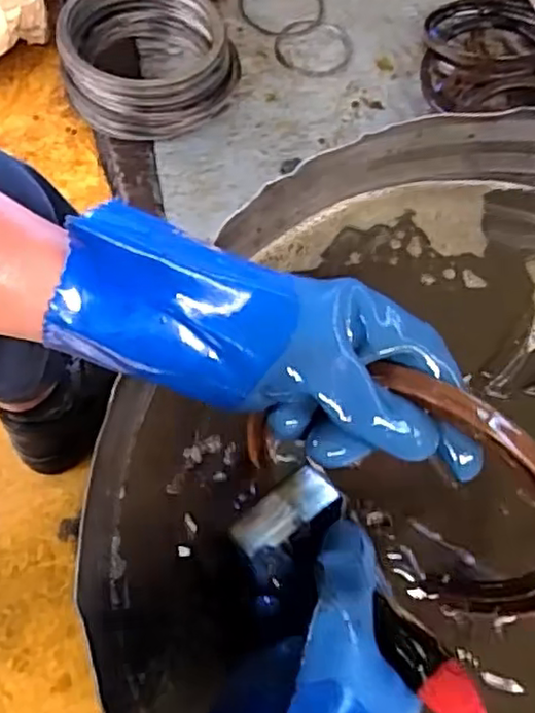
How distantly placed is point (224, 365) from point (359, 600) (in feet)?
0.45

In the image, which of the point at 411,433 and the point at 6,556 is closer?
the point at 411,433

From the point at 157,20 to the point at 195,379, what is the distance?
0.76 metres

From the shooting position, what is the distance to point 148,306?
0.32 meters

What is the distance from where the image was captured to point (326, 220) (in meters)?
0.55

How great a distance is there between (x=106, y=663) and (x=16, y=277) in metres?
0.22

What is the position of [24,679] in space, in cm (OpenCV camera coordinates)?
(-24.3, 31.8, 69.7)

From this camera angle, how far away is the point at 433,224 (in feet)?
1.81

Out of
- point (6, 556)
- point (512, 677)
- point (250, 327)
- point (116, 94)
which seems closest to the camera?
point (250, 327)

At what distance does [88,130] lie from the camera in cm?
92.3

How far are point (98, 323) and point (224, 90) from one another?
2.106 feet

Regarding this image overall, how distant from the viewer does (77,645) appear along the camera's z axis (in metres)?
0.71

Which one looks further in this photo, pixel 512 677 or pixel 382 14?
pixel 382 14

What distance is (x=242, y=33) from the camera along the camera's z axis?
97.9 cm

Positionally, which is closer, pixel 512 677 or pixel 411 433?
pixel 411 433

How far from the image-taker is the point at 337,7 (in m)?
1.04

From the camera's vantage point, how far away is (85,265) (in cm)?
30.9

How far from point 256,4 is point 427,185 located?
24.63 inches

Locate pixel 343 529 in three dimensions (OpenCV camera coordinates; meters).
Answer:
(0.040, 0.092, 0.381)

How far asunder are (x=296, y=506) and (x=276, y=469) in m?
0.03

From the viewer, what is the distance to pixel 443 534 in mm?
465

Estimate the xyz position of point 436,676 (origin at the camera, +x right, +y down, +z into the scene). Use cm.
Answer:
(7.9, 15.0, 34.1)

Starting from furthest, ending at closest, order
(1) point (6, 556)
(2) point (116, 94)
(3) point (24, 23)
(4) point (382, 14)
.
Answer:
1. (4) point (382, 14)
2. (3) point (24, 23)
3. (2) point (116, 94)
4. (1) point (6, 556)
